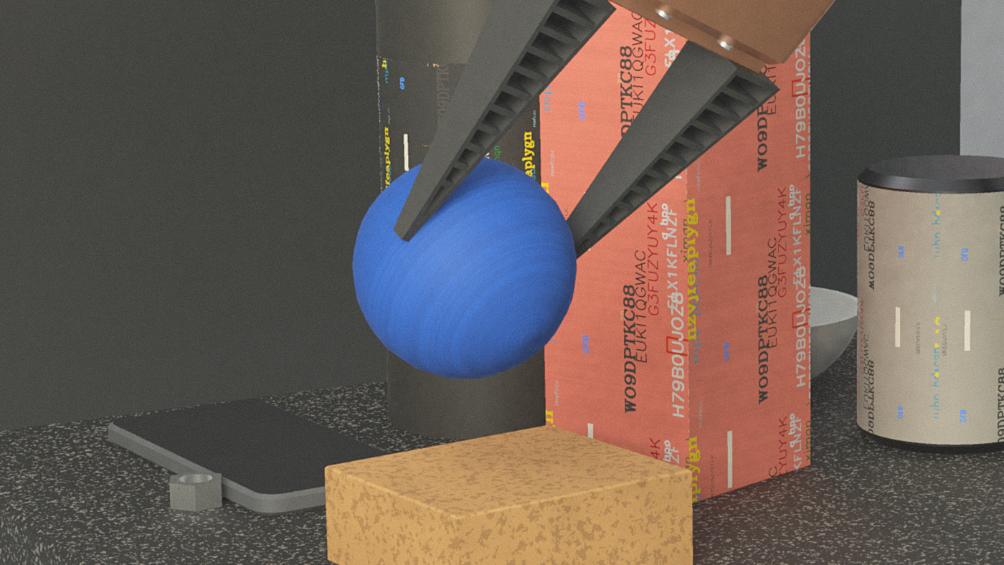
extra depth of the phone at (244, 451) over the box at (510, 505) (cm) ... 18.6
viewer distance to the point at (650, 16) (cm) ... 78.9
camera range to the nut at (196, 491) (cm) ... 103.8
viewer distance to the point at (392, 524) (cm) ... 93.1
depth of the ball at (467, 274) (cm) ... 79.4
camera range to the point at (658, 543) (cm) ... 94.6
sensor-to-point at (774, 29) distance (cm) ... 81.1
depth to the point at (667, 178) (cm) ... 84.7
